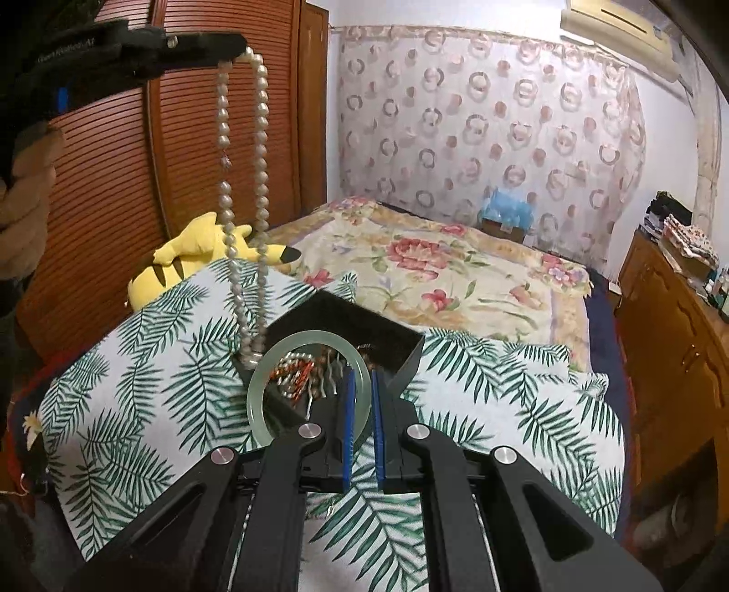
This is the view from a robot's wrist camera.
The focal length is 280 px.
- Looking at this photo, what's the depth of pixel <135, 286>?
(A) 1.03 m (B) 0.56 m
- B
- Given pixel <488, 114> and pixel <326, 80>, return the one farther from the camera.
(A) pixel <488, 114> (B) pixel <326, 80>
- B
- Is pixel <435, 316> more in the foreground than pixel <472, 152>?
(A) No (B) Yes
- B
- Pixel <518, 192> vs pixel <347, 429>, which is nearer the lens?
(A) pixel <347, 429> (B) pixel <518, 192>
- A
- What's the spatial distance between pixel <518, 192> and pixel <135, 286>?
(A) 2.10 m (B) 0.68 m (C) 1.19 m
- A
